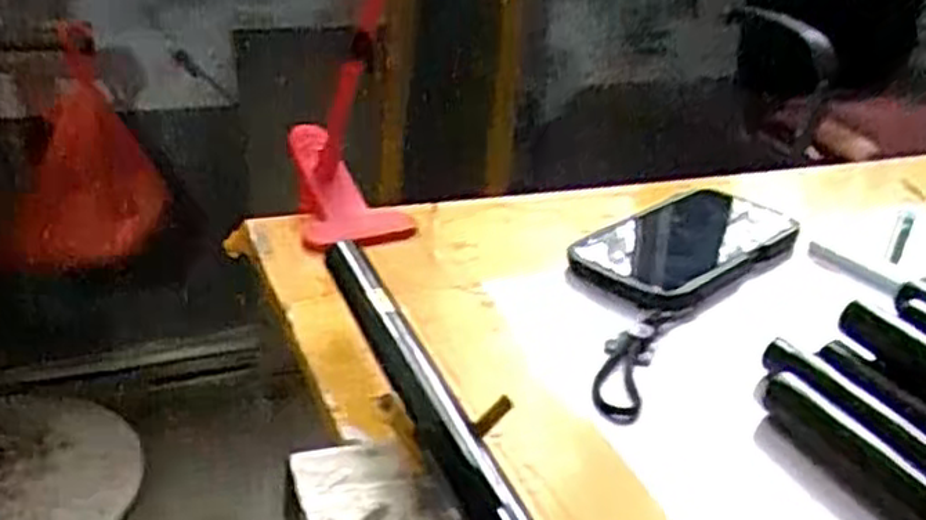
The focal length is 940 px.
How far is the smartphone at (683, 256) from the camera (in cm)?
59.0
